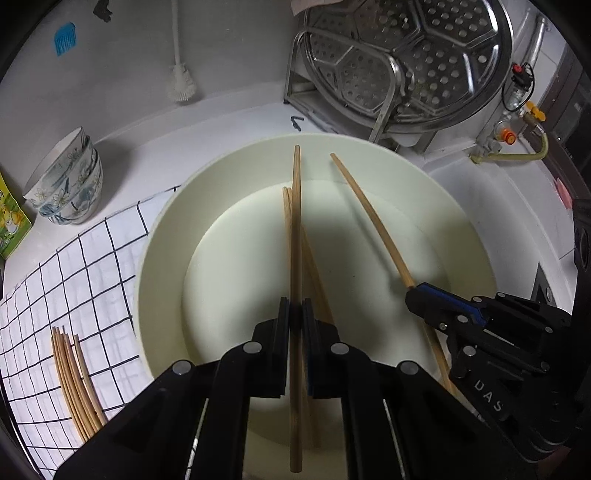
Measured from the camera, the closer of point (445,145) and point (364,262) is point (364,262).
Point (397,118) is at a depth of 22 centimetres.
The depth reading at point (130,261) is 19 centimetres.
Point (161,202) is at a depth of 21 centimetres.
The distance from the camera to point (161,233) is 14 centimetres.
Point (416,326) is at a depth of 18 centimetres.
